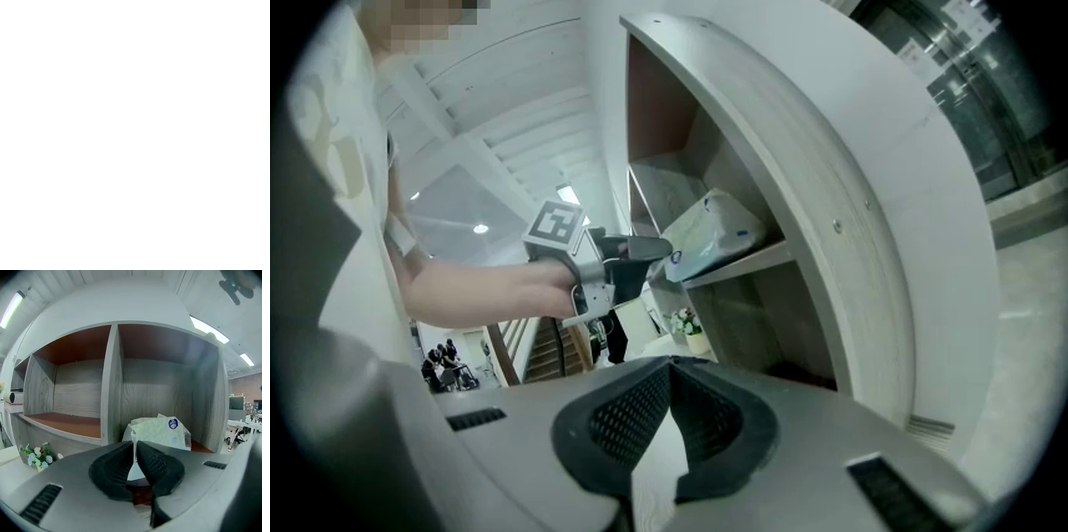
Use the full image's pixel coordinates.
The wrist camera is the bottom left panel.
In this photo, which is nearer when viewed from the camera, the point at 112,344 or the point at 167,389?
the point at 112,344

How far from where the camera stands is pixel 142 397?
0.238m

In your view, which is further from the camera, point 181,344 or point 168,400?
point 168,400

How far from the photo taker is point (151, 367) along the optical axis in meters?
0.236

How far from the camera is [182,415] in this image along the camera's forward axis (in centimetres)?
22.9

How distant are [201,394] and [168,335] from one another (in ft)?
0.621

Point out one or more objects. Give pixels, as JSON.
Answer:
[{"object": "side wall", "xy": [216, 408]}, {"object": "pack", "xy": [162, 430]}]

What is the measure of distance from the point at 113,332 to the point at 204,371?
0.828 feet

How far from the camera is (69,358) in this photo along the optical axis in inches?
8.53

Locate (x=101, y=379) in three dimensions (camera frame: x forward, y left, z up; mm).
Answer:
(243, 99, 72)

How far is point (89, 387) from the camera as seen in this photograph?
0.245 metres

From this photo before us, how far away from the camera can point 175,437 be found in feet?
0.457

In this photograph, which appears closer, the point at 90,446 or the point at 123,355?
the point at 123,355

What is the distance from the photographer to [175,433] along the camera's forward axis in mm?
143

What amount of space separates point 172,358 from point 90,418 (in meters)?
0.325

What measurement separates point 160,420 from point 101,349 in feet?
0.782

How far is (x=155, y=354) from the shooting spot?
0.206 meters

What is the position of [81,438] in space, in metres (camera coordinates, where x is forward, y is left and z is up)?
(0.109, 0.081, -0.062)
